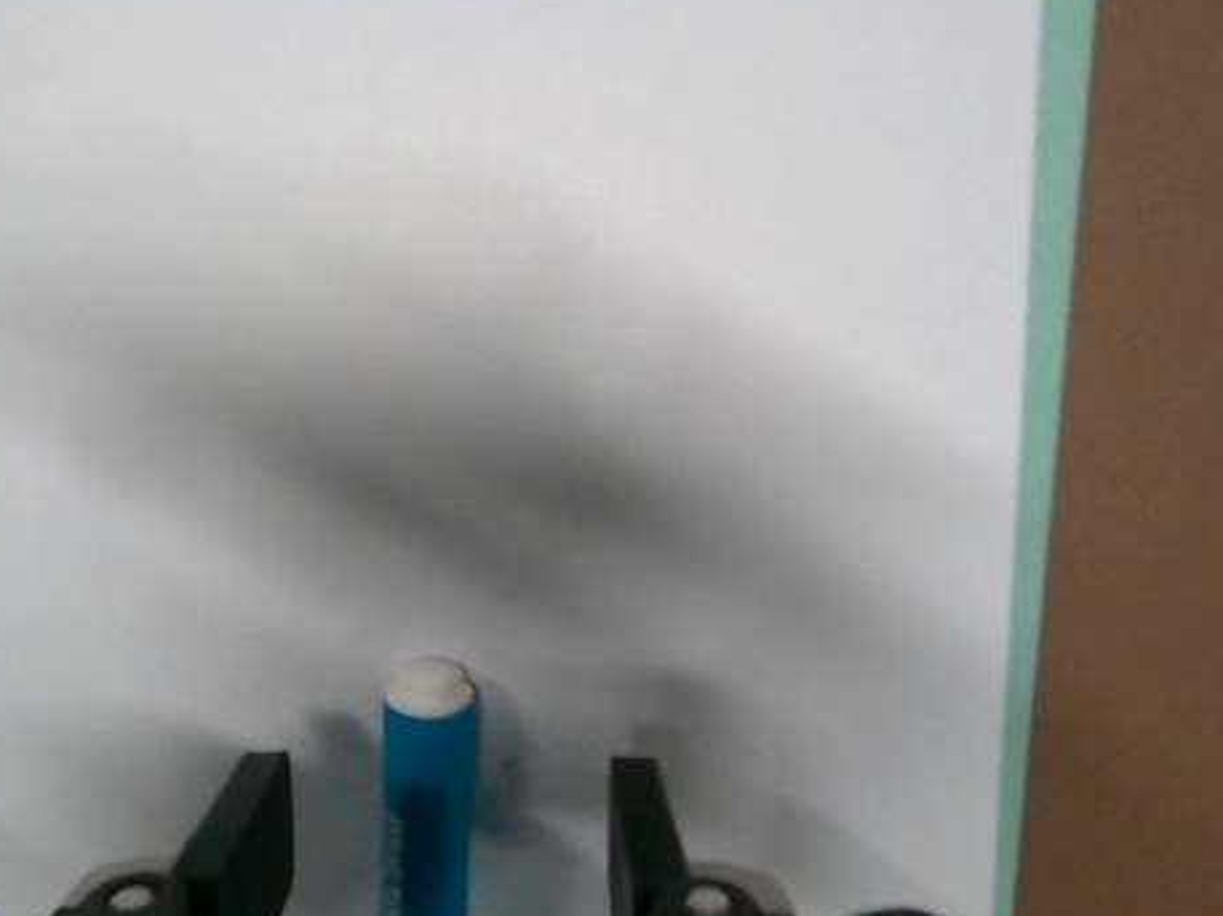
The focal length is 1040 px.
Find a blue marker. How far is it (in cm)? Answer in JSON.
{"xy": [431, 695], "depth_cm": 17.8}
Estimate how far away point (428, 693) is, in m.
0.18
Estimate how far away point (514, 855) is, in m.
0.19
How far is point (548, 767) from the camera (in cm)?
18.8
